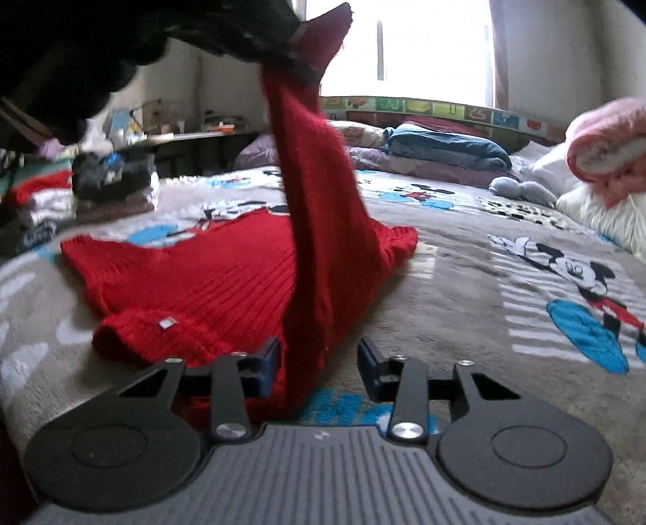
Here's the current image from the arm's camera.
Query: the spot at (557, 214) vs the sweater at (226, 279), which is further away
1. the sweater at (226, 279)
2. the spot at (557, 214)
Result: 2.
Query: the grey cartoon-mouse bedspread at (464, 283) vs the spot at (180, 334), which is further away
1. the grey cartoon-mouse bedspread at (464, 283)
2. the spot at (180, 334)
Result: 1.
Query: the spot at (87, 152) vs the spot at (353, 88), which is further away
1. the spot at (87, 152)
2. the spot at (353, 88)
Result: 2.
